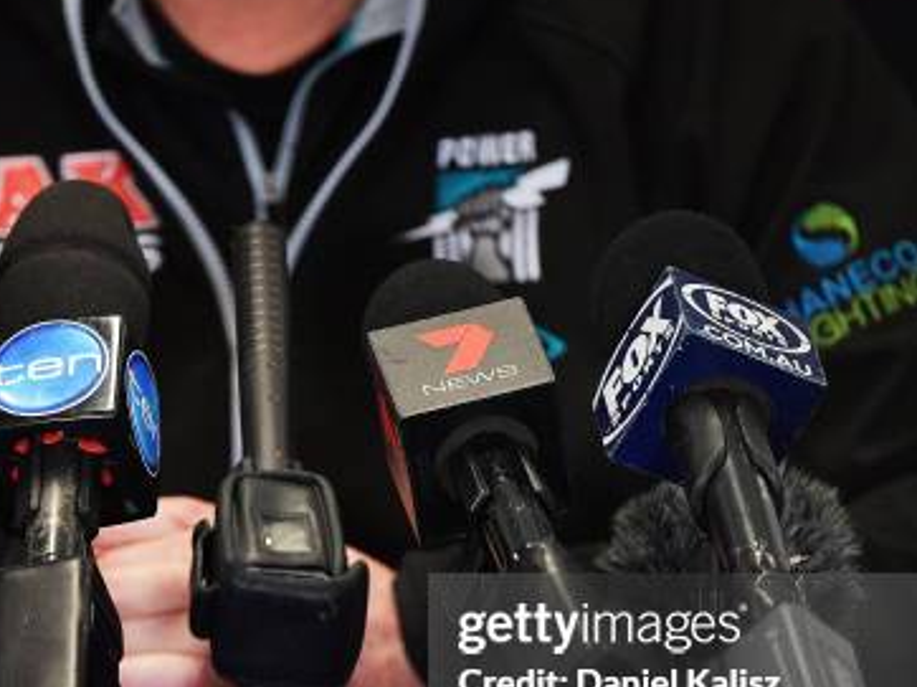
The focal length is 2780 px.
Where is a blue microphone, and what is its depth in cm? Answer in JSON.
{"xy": [728, 470], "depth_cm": 108.7}
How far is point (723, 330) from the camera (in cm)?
111.6
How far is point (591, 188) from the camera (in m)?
1.78
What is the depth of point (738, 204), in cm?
178.1
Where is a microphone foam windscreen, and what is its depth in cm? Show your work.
Position in the image: (687, 546)
Edge pixels: (611, 536), (852, 526)
Size in the image = sqrt((852 - 611)^2 + (536 - 526)^2) = 241 px
Physical size: about 11.4 cm
Depth = focal length * physical size / size in the image = 2780 * 11.4 / 241 = 131.5 cm
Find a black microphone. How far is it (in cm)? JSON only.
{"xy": [59, 477], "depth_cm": 116.0}
